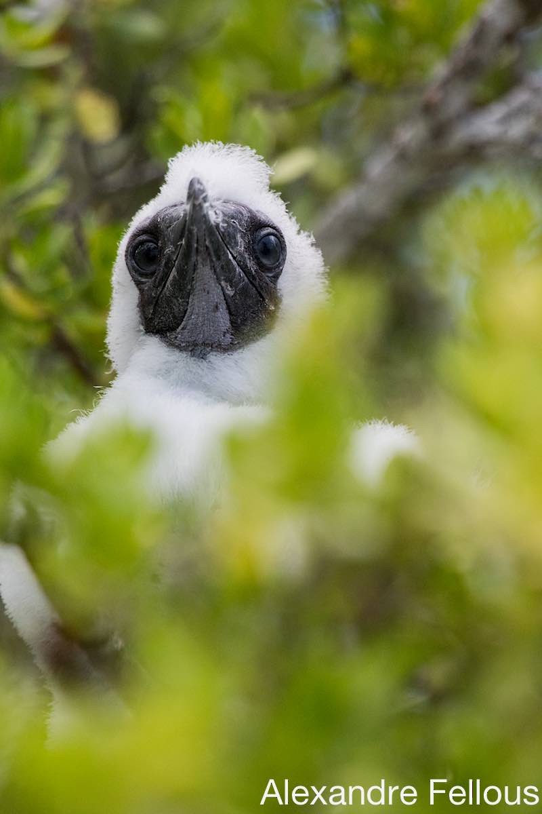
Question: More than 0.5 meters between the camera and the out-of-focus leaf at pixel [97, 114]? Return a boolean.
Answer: true

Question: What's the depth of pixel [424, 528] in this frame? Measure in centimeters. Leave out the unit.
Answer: 54.5

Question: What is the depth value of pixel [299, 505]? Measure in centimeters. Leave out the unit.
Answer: 53.1

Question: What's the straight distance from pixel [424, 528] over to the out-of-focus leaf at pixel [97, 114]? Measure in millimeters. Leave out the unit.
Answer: 403

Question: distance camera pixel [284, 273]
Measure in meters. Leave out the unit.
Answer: 0.841

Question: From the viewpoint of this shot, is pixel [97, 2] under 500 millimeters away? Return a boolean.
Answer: false

